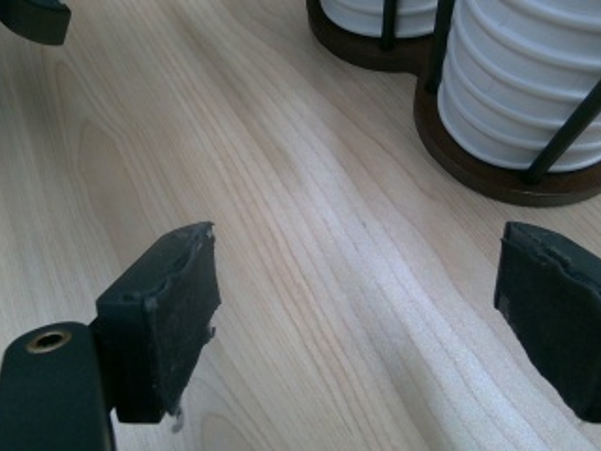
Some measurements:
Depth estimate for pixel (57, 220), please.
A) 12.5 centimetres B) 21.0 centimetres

B

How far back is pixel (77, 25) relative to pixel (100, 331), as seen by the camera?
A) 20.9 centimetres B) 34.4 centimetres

A

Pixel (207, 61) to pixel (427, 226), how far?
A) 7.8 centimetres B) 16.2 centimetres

B

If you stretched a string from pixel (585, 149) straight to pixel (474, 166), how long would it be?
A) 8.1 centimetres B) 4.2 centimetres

B

